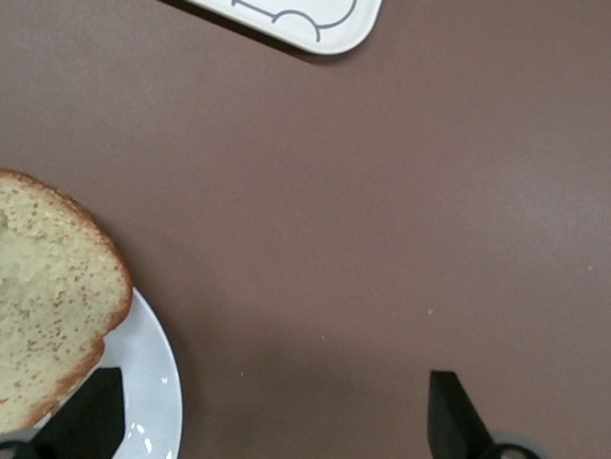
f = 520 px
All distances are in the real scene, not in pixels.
- Euclidean the spot at pixel <52, 218>–the spot at pixel <497, 404>: 321 millimetres
- distance camera to the spot at pixel <398, 177>: 346 millimetres
- greater camera distance (the spot at pixel <497, 404>, the spot at pixel <322, 67>): The spot at pixel <497, 404>
- depth offset the spot at pixel <497, 270> relative to the spot at pixel <18, 144>: 82 millimetres
- real distance the spot at pixel <18, 144> to the spot at pixel <441, 251>: 272 millimetres
- the spot at pixel <441, 251>/the spot at pixel <52, 218> farther from lens: The spot at pixel <441, 251>
- the spot at pixel <398, 177> to the spot at pixel <322, 67> dist: 88 millimetres
